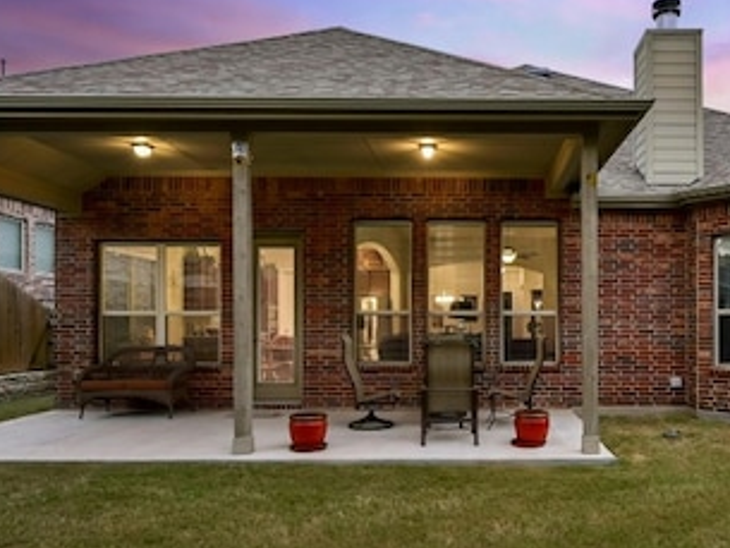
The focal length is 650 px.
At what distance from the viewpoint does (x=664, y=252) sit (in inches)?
355

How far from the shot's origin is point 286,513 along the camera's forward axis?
483cm

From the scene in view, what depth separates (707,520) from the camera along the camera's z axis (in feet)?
13.4

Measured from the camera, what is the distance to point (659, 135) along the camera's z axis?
9.71m

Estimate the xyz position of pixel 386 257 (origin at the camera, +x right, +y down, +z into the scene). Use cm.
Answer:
(39, -22, 985)

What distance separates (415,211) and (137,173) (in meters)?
4.03

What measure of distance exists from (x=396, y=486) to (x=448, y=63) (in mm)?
4808

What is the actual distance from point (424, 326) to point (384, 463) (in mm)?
3610

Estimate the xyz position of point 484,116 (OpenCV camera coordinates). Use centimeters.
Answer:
(120, -151, 633)

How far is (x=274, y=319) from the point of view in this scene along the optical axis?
10.0m

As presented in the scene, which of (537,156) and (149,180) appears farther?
(149,180)

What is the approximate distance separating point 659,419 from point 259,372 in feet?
19.1

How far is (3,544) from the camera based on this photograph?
451cm

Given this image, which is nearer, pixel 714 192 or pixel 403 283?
pixel 714 192

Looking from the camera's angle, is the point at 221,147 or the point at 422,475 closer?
the point at 422,475

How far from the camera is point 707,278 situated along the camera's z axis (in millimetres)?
8495

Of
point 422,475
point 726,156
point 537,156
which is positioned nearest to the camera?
point 422,475

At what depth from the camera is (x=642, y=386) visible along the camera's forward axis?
891 centimetres

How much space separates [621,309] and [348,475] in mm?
5206

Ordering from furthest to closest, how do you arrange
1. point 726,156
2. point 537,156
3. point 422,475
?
point 726,156
point 537,156
point 422,475

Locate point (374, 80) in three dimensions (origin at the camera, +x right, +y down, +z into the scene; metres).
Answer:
(0.16, -1.97, 7.02)

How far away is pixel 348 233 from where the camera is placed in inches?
387

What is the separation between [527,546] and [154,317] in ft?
25.9
